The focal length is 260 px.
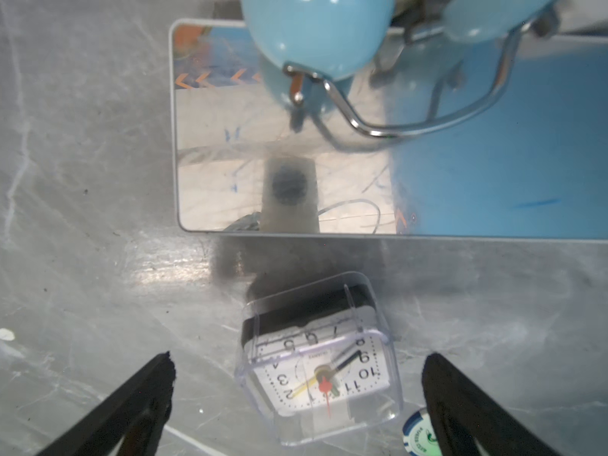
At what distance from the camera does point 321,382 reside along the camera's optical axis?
0.368 ft

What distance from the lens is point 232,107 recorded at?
7.7cm

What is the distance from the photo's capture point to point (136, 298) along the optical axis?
4.76 inches

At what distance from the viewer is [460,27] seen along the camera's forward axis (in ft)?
0.201

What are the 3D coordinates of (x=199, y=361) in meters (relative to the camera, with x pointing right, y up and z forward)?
(-0.055, -0.065, 0.134)

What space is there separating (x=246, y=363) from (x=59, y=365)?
0.362 feet

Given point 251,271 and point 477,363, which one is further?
point 477,363

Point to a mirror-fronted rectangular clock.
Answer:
(454,178)

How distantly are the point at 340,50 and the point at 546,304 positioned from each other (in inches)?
6.06

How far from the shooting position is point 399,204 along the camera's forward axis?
83 mm

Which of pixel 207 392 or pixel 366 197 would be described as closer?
pixel 366 197

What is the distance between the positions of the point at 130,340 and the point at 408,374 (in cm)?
14.7

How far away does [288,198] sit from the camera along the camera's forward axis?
8.2 cm

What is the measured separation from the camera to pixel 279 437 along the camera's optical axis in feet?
0.394

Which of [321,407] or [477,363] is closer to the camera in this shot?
[321,407]

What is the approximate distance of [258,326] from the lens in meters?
0.106

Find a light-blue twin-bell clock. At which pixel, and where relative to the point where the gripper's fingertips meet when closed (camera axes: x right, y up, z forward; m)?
(316, 35), offset (0.004, 0.085, -0.045)

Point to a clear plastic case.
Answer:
[320,375]

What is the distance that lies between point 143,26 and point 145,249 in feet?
0.265

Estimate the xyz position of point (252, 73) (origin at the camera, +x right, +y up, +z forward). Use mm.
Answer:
(-16, 44, 77)
